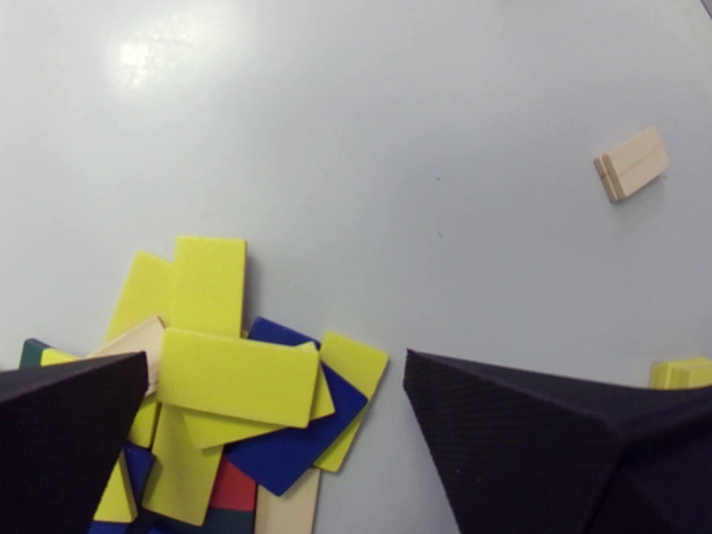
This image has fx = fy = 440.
1. Identify whichever of point (198, 265) and point (42, 424) lies farther from the camera. Answer in a sentence.
Point (198, 265) is further away.
2. What's the depth to the flat yellow brick near (239, 378)? Tell me briefly.
Estimated at 0.112 m.
3. Could you figure out which of point (583, 181) and point (207, 93) is farther away? Answer in a sentence.
Point (583, 181) is further away.
4. Distance of point (409, 358) from the lens? Tell me briefly.
0.124 m or so.
5. please estimate depth for point (478, 161)
Tell me briefly.
Roughly 0.148 m.
6. If I'm looking through this camera, how far away is point (446, 210)? Tell me briefly.
About 0.145 m from the camera.
